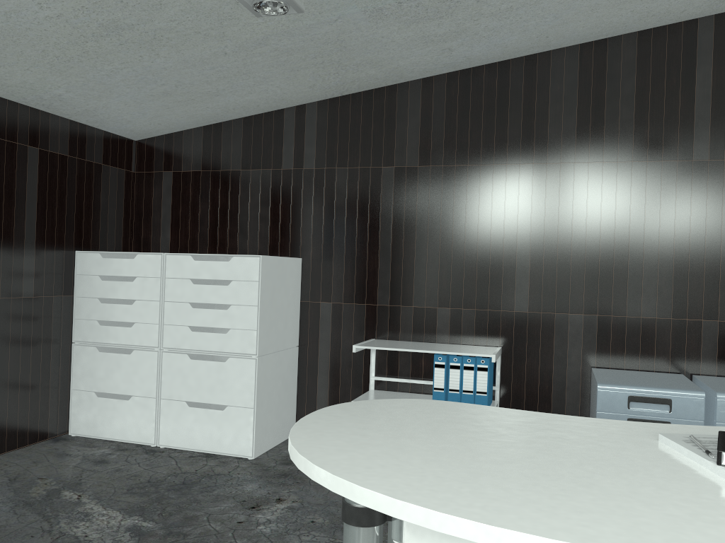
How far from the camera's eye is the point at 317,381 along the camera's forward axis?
161 inches

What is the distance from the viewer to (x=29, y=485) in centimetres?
308

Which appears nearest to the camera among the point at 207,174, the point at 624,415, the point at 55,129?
the point at 624,415

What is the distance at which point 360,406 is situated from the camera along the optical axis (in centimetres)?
166

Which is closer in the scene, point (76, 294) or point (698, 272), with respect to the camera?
point (698, 272)

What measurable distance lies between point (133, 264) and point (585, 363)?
8.98 feet

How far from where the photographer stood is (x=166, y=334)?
3.74m

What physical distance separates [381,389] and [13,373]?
2156mm

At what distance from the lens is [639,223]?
3.52 m

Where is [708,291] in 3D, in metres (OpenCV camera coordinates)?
(1.88, 0.11, 3.41)

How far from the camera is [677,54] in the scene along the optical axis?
3.50 metres

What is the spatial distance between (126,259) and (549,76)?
2767mm

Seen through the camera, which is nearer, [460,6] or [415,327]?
[460,6]

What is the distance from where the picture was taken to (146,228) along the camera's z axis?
4.48 m

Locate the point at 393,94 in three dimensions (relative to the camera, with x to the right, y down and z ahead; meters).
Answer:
(0.20, -1.13, 3.98)

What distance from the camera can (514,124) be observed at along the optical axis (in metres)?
3.75

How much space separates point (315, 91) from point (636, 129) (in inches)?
75.5

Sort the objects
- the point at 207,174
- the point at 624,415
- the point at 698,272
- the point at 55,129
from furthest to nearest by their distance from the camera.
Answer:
the point at 207,174, the point at 55,129, the point at 698,272, the point at 624,415

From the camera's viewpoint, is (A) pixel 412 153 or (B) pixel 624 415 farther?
(A) pixel 412 153

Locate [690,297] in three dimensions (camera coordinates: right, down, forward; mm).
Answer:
(1797, 142, 3439)

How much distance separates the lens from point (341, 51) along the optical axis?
3387mm

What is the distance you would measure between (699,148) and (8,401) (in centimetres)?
411

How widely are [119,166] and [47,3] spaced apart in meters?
1.90
